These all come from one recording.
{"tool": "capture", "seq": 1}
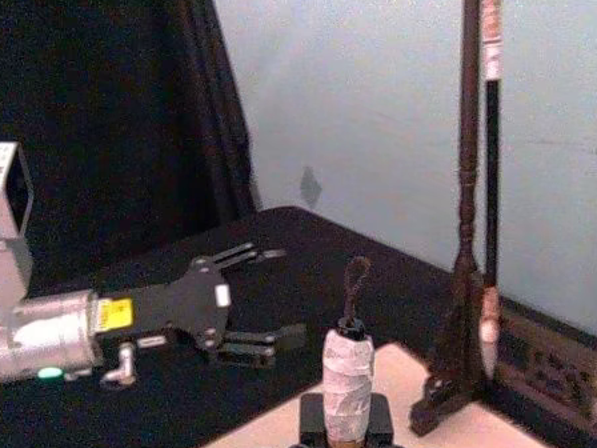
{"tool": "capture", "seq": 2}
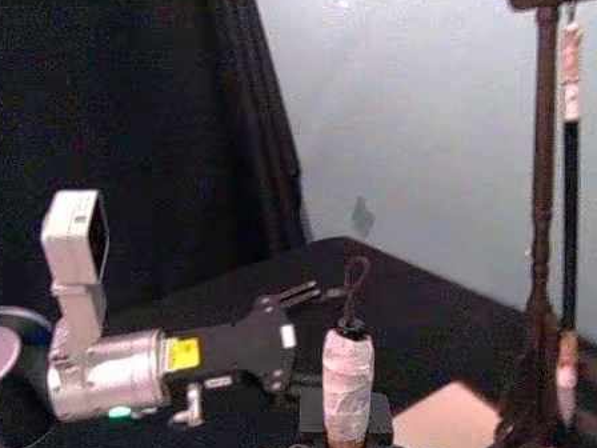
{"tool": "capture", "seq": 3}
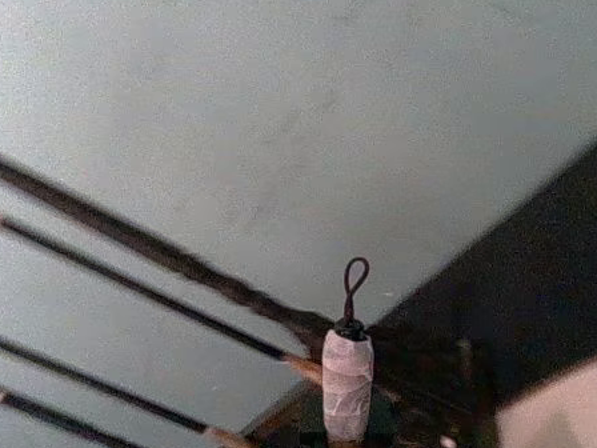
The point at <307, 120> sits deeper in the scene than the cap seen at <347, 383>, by 25 centimeters.
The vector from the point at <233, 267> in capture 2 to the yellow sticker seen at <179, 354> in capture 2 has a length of 66 centimeters.
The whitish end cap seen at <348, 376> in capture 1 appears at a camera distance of 13 centimeters.
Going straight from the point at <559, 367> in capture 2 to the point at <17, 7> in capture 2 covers 85 centimeters.
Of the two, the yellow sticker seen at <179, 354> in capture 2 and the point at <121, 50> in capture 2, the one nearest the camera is the yellow sticker seen at <179, 354> in capture 2.
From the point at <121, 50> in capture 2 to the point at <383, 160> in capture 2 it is 47 centimeters.
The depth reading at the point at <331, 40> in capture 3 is 34 centimeters.
